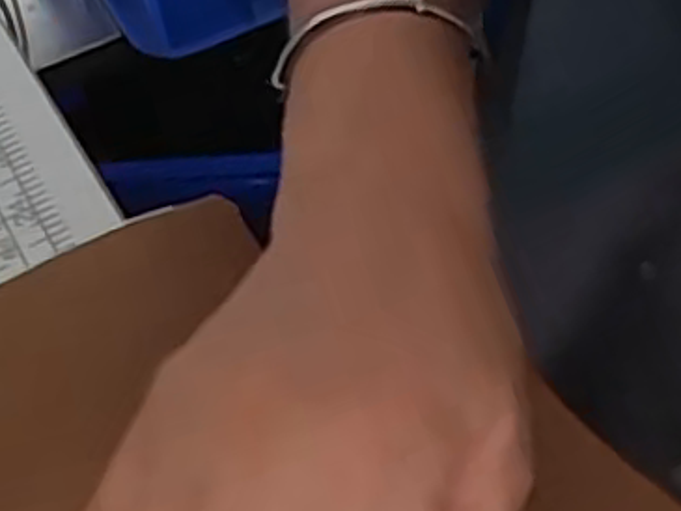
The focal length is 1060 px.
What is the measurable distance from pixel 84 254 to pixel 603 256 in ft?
0.85

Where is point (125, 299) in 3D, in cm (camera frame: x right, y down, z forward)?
(-6.1, 1.2, 30.0)

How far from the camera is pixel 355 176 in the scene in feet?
0.86

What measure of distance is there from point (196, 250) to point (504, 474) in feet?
0.40

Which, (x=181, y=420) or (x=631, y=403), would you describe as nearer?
(x=181, y=420)

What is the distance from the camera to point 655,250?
0.46 m

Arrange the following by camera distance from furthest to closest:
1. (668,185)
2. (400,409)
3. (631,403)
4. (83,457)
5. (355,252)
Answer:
(668,185)
(631,403)
(83,457)
(355,252)
(400,409)

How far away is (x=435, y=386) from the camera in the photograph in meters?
0.21

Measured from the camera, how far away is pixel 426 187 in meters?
0.26

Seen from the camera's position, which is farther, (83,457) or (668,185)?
(668,185)

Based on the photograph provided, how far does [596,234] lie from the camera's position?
1.633 feet

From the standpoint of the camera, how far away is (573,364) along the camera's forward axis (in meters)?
0.45

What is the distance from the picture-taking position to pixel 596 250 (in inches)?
19.19

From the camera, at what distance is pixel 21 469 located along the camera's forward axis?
269 millimetres

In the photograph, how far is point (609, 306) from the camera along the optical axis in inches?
17.90

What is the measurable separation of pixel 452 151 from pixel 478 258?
0.113 ft

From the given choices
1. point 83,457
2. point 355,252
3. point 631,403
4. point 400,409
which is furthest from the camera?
point 631,403

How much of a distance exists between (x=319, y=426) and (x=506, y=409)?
5.0 centimetres

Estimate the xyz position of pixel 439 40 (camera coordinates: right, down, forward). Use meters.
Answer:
(0.027, -0.060, 0.289)

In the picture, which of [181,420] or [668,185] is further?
[668,185]

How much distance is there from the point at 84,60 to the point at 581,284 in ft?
1.26

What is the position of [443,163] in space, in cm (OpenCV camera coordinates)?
(2.6, -2.3, 26.5)

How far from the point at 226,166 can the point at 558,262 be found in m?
0.39
